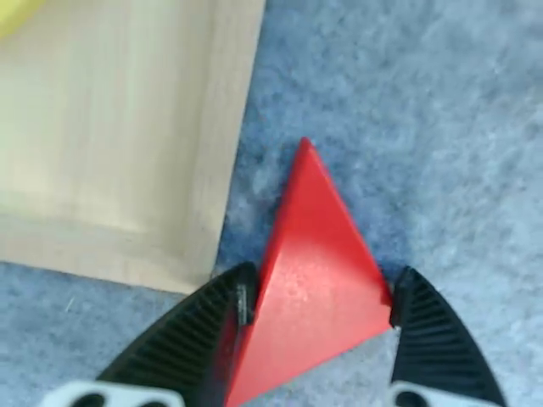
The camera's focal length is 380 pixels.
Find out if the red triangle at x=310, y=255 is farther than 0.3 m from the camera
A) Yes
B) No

B

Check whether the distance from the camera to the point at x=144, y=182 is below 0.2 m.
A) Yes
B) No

A

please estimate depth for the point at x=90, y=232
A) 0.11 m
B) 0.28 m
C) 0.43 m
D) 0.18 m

A

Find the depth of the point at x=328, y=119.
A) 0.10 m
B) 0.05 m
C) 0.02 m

A

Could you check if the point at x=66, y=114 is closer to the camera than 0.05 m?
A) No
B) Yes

A

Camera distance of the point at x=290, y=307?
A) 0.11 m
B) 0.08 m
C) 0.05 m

A

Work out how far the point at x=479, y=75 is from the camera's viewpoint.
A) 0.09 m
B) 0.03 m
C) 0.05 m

A

